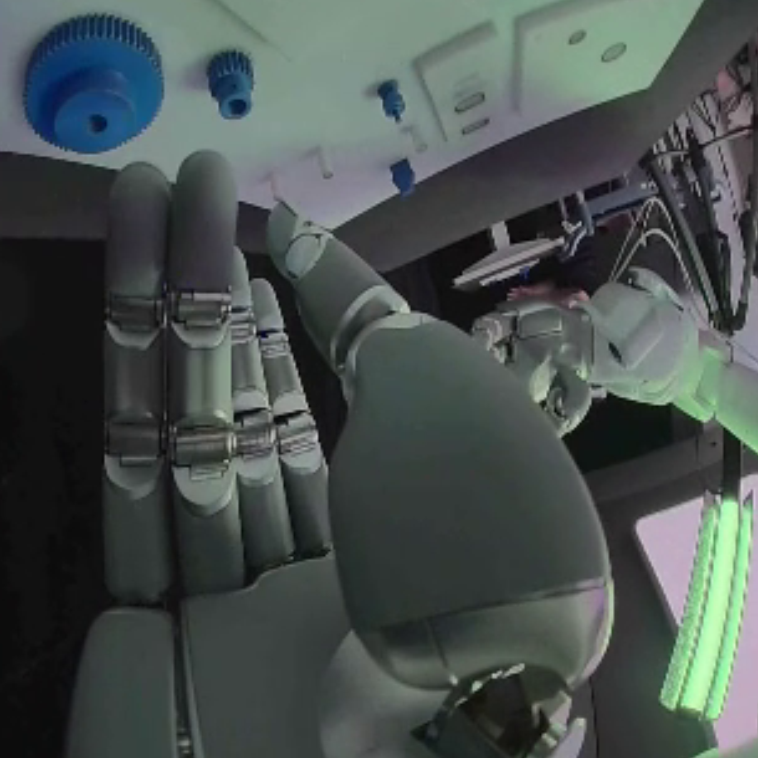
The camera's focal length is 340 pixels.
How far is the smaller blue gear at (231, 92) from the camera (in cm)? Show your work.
Actual span ≈ 2.6 cm
Endpoints: (231, 50), (231, 118)
Apparent span = 118 - 50 = 68 px
Depth = focal length × actual span / apparent span = 340 × 2.6 / 68 = 13.0 cm
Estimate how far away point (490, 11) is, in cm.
13.6
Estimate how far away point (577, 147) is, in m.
0.344
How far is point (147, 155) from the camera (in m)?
0.157
